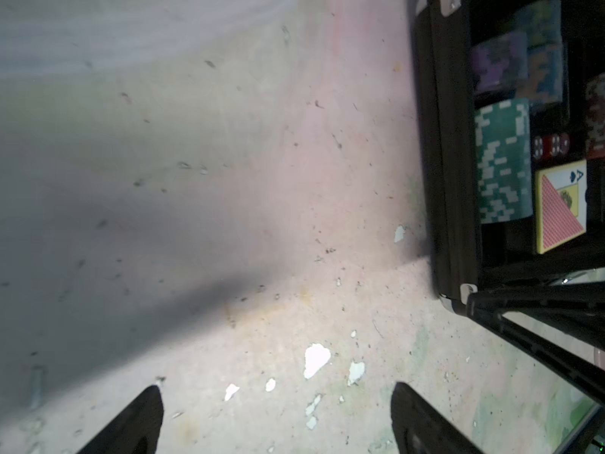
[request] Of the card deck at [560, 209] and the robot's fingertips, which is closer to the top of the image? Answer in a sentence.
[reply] The card deck at [560, 209] is closer to the top edge than the robot's fingertips.
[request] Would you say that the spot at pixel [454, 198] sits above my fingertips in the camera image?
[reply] Yes.
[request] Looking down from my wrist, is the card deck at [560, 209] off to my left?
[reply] No.
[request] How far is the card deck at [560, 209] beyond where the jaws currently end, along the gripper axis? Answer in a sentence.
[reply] The gripper's remaining advance to be level with the card deck at [560, 209] is 13.3 centimeters.
